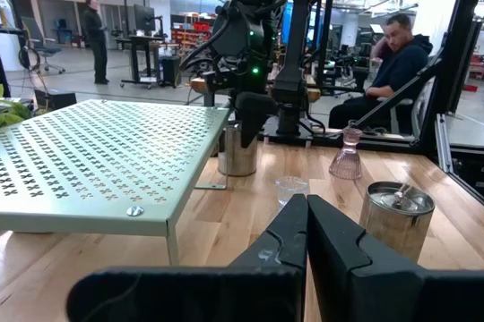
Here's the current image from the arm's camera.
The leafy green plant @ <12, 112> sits 40.8 centimeters from the gripper's fingertips.
